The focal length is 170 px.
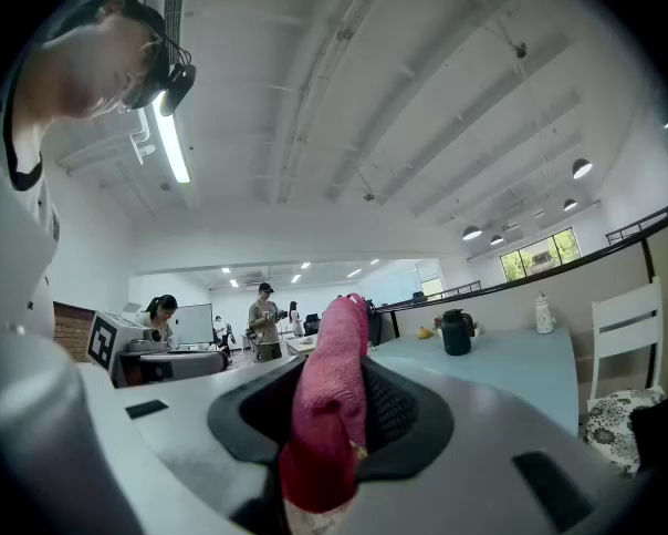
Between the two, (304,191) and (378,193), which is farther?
(378,193)

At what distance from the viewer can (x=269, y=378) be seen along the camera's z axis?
65 mm

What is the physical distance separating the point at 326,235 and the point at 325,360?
136.33 inches

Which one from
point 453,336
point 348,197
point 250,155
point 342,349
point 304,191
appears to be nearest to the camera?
point 342,349

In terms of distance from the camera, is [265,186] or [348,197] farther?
[348,197]

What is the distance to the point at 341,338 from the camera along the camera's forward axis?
0.09 m

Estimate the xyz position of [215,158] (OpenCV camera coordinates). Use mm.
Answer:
(-1785, -1639, 1941)

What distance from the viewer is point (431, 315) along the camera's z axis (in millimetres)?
1136

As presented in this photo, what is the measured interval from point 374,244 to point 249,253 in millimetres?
2724

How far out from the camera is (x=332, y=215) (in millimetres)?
3613

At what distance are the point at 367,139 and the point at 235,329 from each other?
22.573ft

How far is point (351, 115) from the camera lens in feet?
6.28

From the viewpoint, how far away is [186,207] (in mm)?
2472

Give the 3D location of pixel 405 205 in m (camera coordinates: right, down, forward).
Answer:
(2.080, -1.816, 4.493)

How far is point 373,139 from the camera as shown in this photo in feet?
7.50

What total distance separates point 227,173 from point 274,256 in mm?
1660

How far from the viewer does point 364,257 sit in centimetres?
385.1

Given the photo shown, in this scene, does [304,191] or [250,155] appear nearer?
[250,155]

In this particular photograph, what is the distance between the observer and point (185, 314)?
2.87 meters

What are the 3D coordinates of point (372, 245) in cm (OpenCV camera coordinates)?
(90.0, -52.3, 385.7)

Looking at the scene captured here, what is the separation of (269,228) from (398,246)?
315.0 centimetres

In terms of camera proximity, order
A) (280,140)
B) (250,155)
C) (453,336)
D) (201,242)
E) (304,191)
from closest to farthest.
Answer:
(453,336) → (280,140) → (250,155) → (201,242) → (304,191)

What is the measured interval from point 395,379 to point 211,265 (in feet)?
10.63
